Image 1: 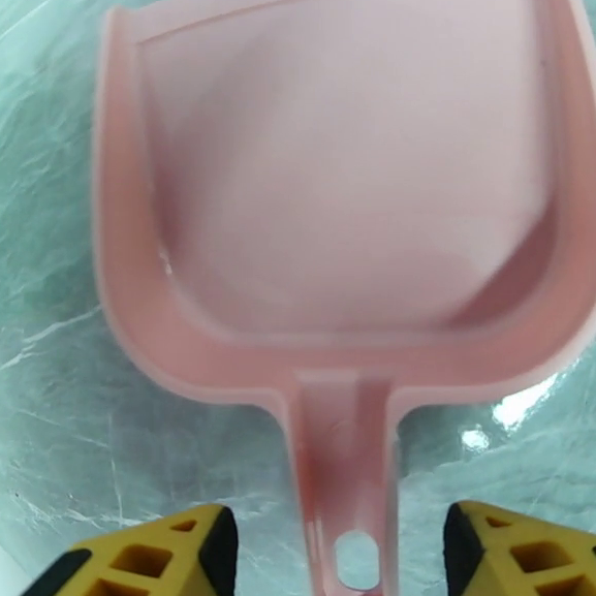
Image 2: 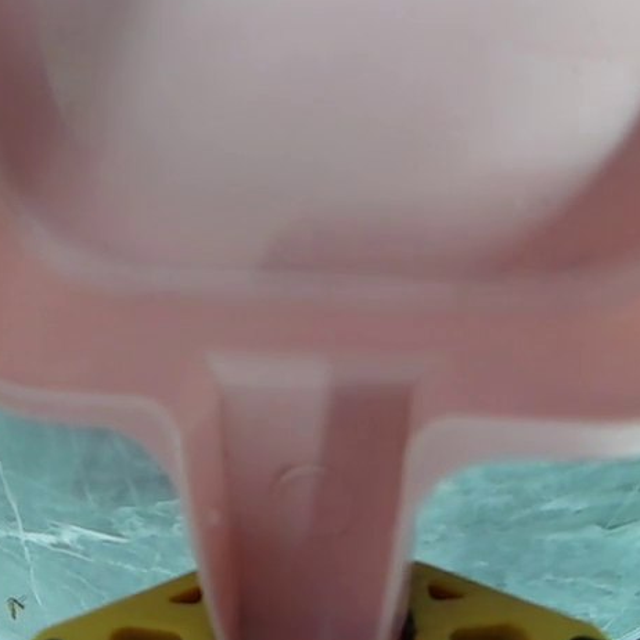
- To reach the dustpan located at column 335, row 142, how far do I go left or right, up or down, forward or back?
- 0 mm left, 66 mm up, 27 mm forward
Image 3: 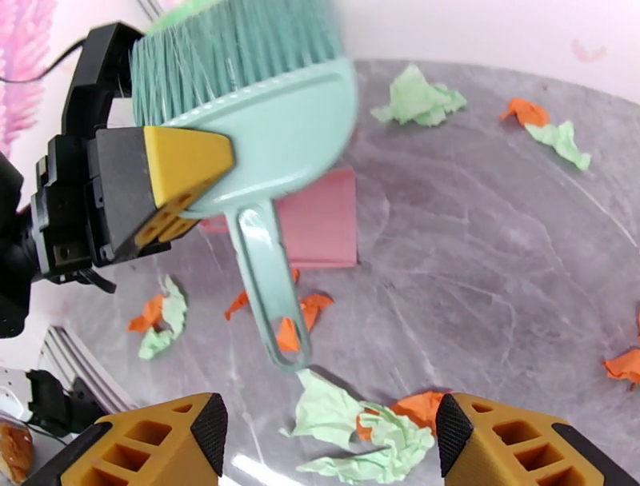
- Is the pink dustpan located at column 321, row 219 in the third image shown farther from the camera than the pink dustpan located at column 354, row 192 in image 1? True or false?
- true
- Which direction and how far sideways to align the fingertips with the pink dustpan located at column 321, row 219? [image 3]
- 12 mm left
